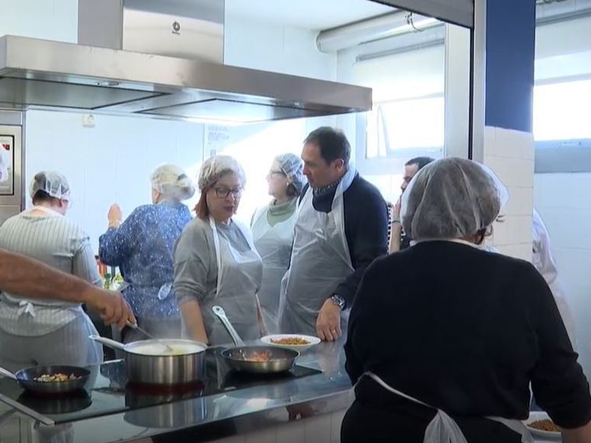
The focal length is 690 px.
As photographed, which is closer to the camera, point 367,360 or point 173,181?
point 367,360

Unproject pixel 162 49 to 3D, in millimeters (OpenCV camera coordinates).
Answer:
(-355, -460, 1846)

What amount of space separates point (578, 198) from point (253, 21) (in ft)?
9.05

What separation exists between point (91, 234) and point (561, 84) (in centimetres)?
311

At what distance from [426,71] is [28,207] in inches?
115

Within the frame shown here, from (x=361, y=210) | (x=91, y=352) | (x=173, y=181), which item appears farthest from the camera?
(x=173, y=181)

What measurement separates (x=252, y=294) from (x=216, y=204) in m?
0.38

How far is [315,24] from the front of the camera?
554cm

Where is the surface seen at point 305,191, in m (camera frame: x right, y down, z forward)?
(0.05, -0.13, 3.10)

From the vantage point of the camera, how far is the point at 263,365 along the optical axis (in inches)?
75.6

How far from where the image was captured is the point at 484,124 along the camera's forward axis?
2752 mm

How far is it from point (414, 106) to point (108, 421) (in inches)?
165

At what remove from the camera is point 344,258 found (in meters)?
2.70

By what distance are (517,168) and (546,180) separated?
4.27ft

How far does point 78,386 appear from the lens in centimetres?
169

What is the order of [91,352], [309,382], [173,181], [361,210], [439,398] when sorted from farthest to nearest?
1. [173,181]
2. [91,352]
3. [361,210]
4. [309,382]
5. [439,398]

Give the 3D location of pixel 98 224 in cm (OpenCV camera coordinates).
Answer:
(-132, 2, 462)

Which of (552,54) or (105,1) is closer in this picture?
(105,1)

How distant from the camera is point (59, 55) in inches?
60.4

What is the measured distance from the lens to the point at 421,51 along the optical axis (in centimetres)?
511

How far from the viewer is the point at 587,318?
3.96m

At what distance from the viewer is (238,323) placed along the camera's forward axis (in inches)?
105
